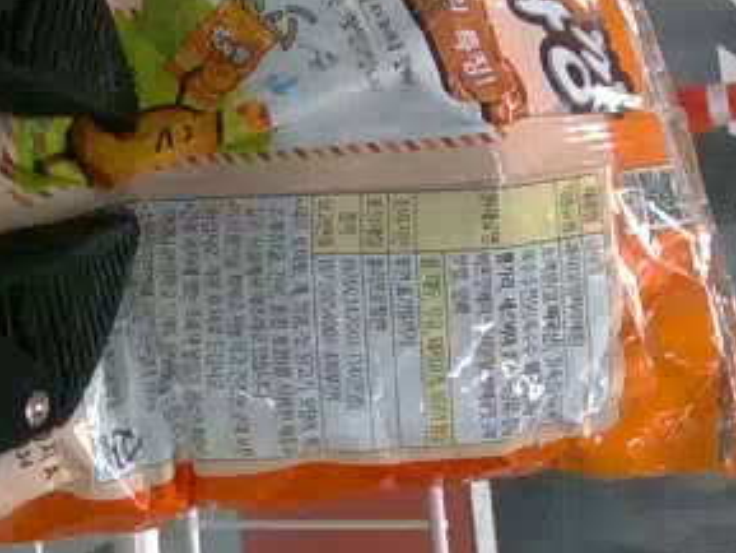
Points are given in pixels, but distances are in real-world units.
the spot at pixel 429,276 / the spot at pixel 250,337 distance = 3.0 centimetres
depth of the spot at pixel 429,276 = 16.4 centimetres
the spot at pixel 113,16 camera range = 16.1 centimetres
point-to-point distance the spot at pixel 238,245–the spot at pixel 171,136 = 2.0 centimetres
